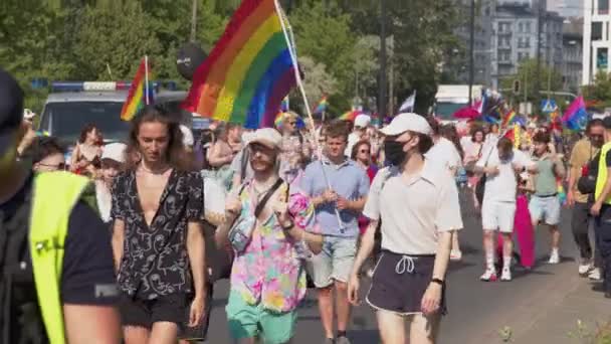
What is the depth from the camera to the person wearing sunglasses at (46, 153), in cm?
854.7
